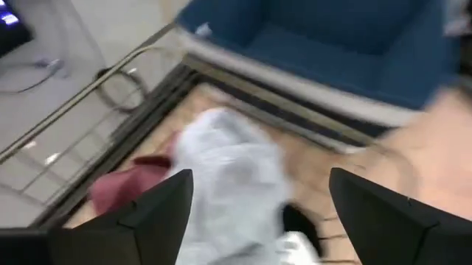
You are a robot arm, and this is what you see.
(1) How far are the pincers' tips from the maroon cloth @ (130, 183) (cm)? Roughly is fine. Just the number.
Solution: 12
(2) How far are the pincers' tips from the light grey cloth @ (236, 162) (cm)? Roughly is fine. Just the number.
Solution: 5
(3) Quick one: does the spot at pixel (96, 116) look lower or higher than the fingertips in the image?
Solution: higher
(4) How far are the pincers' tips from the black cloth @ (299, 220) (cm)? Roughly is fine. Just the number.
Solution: 19
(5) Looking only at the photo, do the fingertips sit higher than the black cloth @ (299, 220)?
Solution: yes
